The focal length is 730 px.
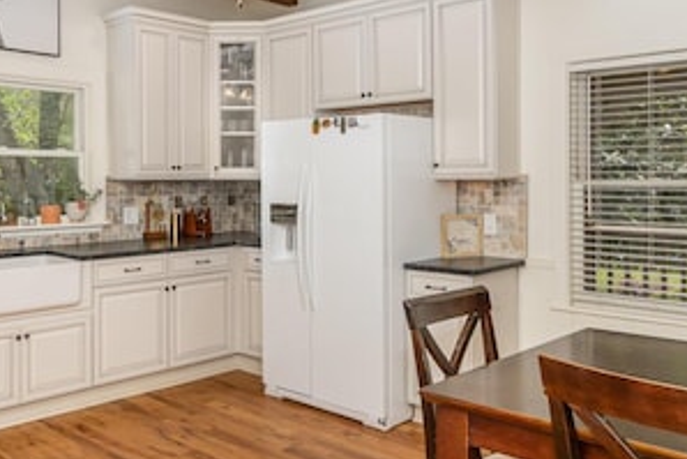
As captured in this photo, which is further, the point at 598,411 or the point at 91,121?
the point at 91,121

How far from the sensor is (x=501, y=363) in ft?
7.04

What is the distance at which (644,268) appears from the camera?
13.6 feet

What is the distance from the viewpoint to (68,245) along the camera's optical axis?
445 cm

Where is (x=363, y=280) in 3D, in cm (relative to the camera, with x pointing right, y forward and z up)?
(8, 408, -27)

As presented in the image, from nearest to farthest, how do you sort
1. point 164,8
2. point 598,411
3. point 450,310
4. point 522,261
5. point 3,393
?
point 598,411 → point 450,310 → point 3,393 → point 522,261 → point 164,8

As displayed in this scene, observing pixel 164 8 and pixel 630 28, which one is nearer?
pixel 630 28

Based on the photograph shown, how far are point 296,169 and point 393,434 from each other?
61.0 inches

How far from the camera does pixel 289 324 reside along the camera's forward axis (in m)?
4.42

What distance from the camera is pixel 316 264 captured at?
4.24 meters

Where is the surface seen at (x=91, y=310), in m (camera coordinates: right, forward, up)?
(-1.47, 4.09, -0.47)

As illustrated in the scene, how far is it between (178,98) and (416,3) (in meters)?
1.67

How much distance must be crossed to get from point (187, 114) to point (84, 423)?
218 cm

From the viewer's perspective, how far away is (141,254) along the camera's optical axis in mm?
4306

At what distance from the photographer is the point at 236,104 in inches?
203

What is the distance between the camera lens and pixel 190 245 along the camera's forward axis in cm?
469

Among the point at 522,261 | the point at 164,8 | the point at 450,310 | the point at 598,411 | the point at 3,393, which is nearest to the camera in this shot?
the point at 598,411

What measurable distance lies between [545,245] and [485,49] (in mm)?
1150

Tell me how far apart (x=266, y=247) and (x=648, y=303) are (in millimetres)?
2066

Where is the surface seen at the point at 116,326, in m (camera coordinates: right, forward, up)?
(-1.36, 4.22, -0.58)

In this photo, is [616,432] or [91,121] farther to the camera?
[91,121]

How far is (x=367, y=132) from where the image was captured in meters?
4.00

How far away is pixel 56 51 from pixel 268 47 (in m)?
1.48
